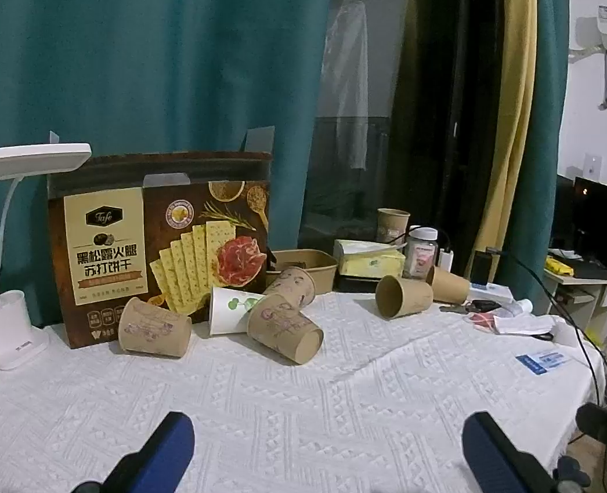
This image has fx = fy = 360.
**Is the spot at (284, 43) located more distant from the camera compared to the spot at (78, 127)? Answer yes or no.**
Yes

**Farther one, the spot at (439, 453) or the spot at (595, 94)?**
spot at (595, 94)

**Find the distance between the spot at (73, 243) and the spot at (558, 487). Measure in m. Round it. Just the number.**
0.50

